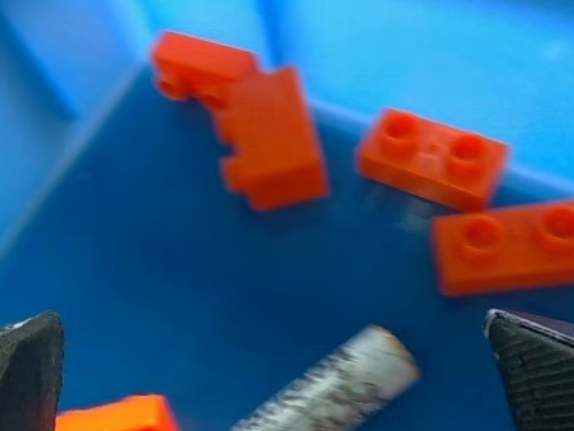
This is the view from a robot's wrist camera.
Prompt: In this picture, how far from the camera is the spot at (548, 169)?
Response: ~143 millimeters

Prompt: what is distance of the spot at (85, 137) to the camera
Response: ~169 millimeters

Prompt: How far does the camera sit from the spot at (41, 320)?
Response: ~85 millimeters

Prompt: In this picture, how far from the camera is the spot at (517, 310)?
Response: ~131 millimeters

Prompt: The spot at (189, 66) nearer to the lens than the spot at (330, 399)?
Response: no

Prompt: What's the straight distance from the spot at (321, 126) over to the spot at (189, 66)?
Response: ~38 millimeters

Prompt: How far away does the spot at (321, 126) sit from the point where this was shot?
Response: ~161 millimeters

